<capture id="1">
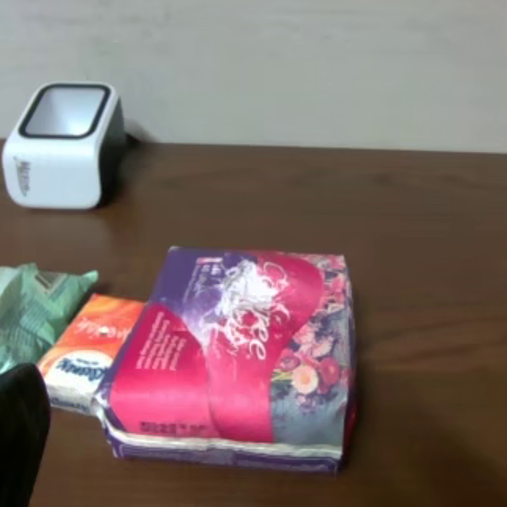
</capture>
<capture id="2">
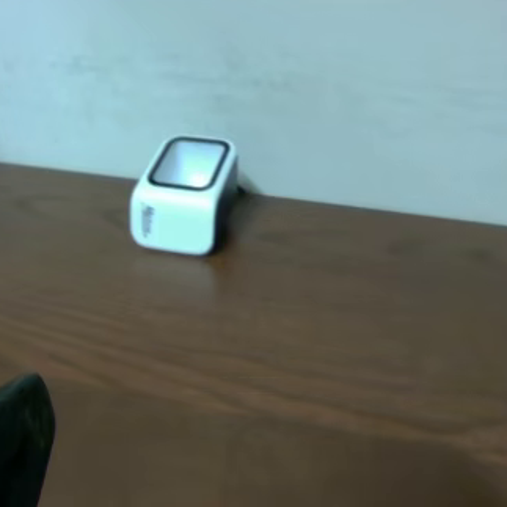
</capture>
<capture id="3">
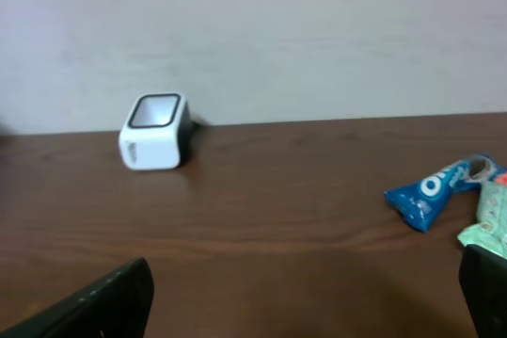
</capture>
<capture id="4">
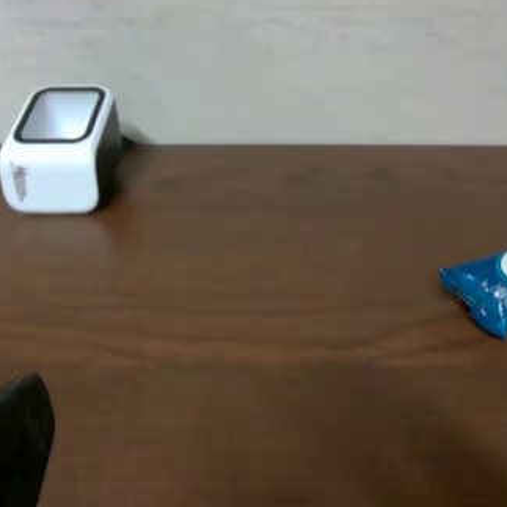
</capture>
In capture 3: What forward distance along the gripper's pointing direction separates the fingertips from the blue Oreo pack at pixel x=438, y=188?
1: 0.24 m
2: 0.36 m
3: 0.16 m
1
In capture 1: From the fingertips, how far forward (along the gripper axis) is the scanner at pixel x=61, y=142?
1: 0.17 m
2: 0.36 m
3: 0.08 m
2
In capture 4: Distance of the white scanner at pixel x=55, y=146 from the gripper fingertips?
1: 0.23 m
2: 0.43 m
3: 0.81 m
2
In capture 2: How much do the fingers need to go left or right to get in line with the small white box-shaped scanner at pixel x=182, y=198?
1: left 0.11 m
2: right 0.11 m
1
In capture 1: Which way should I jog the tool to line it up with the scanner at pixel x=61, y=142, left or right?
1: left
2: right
1
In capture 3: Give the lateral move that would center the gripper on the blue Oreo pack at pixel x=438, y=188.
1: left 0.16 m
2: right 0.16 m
2
